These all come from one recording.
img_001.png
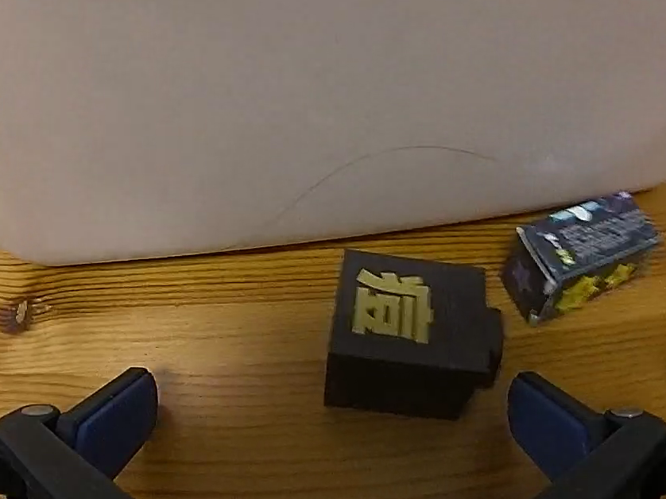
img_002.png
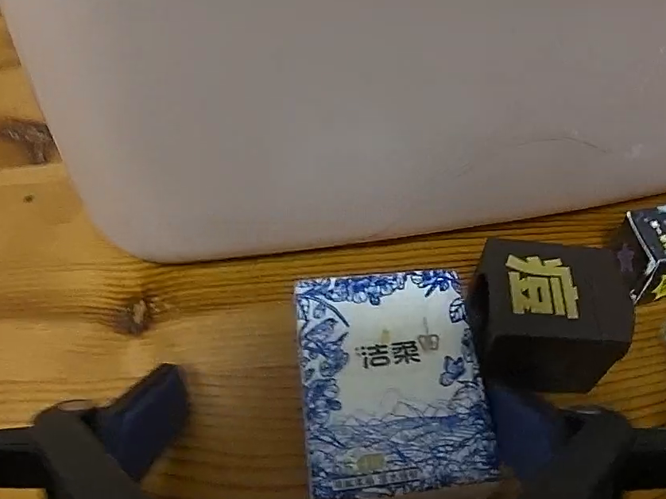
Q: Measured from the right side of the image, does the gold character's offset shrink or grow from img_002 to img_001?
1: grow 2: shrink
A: 1
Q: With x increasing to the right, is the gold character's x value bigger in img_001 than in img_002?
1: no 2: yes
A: 1
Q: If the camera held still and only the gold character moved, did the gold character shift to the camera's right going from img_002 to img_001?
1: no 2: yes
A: 1
